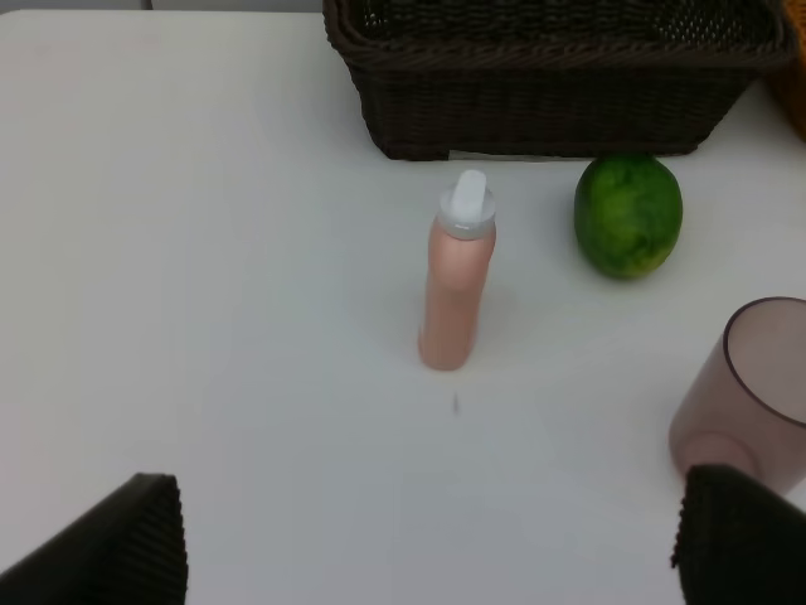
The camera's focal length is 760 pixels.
**Horizontally in the photo, is the path from the pink bottle to the cup to the right or to the left?**
Right.

**is the cup farther from the camera than the dark basket at x=542, y=88 or closer? one word please**
Closer.

**So the gripper opens to 4.9cm. Is the pink bottle narrow enough for it?**
Yes.

**Toward the dark basket at x=542, y=88: must the cup shift left or right in the frame?**
Left.

**Where is the dark basket at x=542, y=88 vertically in the frame compared to the pink bottle, up or down?**
Up.

**To get the pink bottle to the cup, which way does it have to go in the frame: down or up?**
Down.

